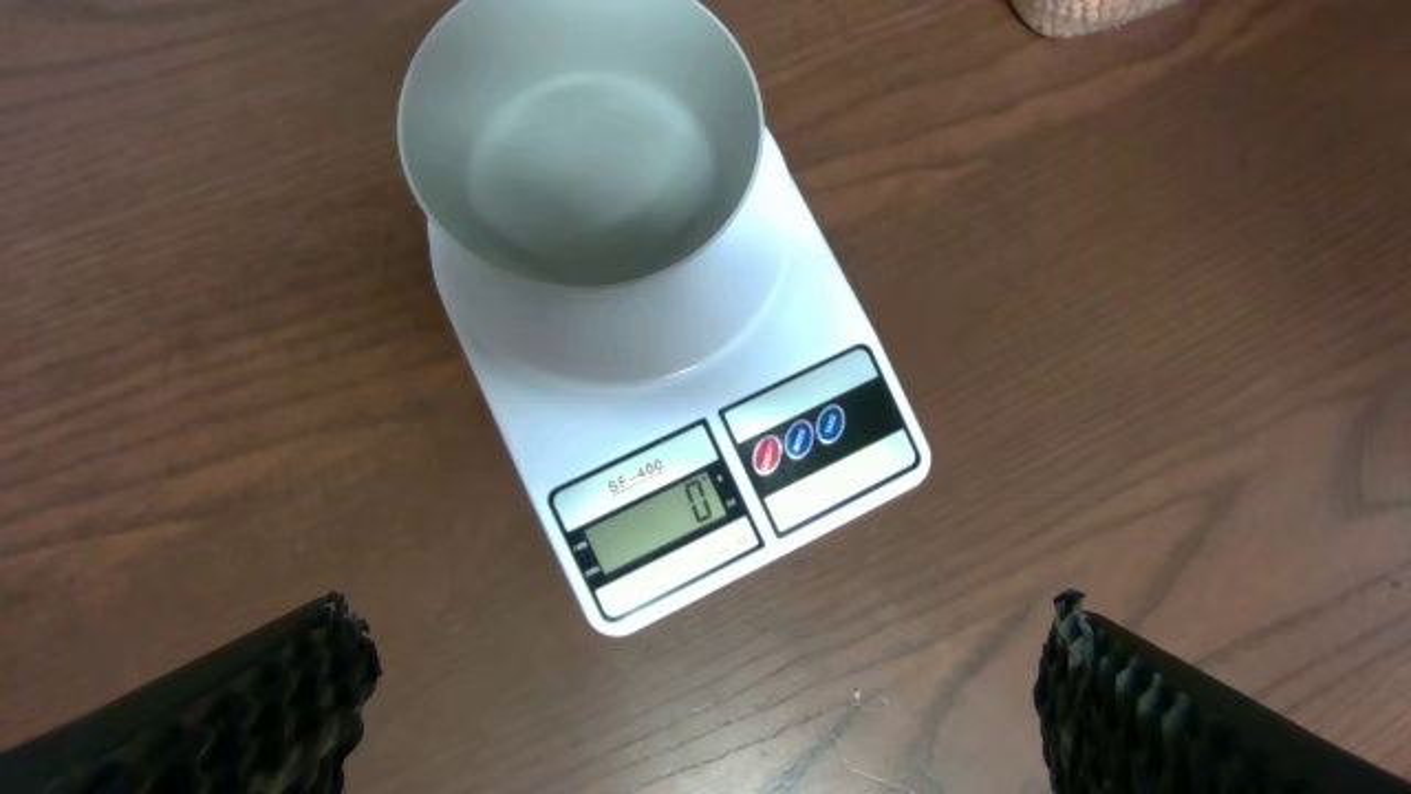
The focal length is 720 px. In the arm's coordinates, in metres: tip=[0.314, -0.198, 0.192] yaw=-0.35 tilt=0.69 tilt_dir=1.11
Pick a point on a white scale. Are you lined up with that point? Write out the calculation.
White scale: pixel (713, 431)
Going straight down, the gripper lands at: (664, 595)
Gap right in the picture: about 0.018 m
Gap up in the picture: about 0.062 m
Picture right, in the arm's axes = (cos(yaw), sin(yaw)) = (cos(-0.35), sin(-0.35)) = (0.939, -0.343)
Picture up, in the arm's axes = (-sin(yaw), cos(yaw)) = (0.343, 0.939)
Move = gap right * picture right + gap up * picture up = 0.018 * (0.939, -0.343) + 0.062 * (0.343, 0.939) = (0.038, 0.052) m
Goal = tip + move = (0.314, -0.198) + (0.038, 0.052) = (0.352, -0.146) m
Distance to move = sqrt(0.038^2 + 0.052^2) = 0.064 m
Lined up (within 0.02 m)? 0.064 >= 0.02, so no
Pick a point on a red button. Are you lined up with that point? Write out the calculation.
Red button: pixel (772, 448)
Going straight down, the gripper lands at: (664, 595)
Gap right in the picture: about 0.041 m
Gap up in the picture: about 0.057 m
Picture right, in the arm's axes = (cos(yaw), sin(yaw)) = (cos(-0.35), sin(-0.35)) = (0.939, -0.343)
Picture up, in the arm's axes = (-sin(yaw), cos(yaw)) = (0.343, 0.939)
Move = gap right * picture right + gap up * picture up = 0.041 * (0.939, -0.343) + 0.057 * (0.343, 0.939) = (0.058, 0.039) m
Goal = tip + move = (0.314, -0.198) + (0.058, 0.039) = (0.372, -0.159) m
Distance to move = sqrt(0.058^2 + 0.039^2) = 0.070 m
Lined up (within 0.02 m)? 0.070 >= 0.02, so no
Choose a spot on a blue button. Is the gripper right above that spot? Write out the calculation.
Blue button: pixel (830, 417)
Going straight down, the gripper lands at: (664, 595)
Gap right in the picture: about 0.065 m
Gap up in the picture: about 0.070 m
Picture right, in the arm's axes = (cos(yaw), sin(yaw)) = (cos(-0.35), sin(-0.35)) = (0.939, -0.343)
Picture up, in the arm's axes = (-sin(yaw), cos(yaw)) = (0.343, 0.939)
Move = gap right * picture right + gap up * picture up = 0.065 * (0.939, -0.343) + 0.070 * (0.343, 0.939) = (0.085, 0.043) m
Goal = tip + move = (0.314, -0.198) + (0.085, 0.043) = (0.399, -0.155) m
Distance to move = sqrt(0.085^2 + 0.043^2) = 0.095 m
Lined up (within 0.02 m)? 0.095 >= 0.02, so no
